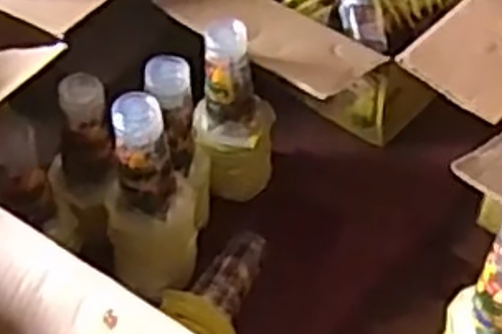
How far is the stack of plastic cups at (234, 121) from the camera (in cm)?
93.7
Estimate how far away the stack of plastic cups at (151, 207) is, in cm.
82.7
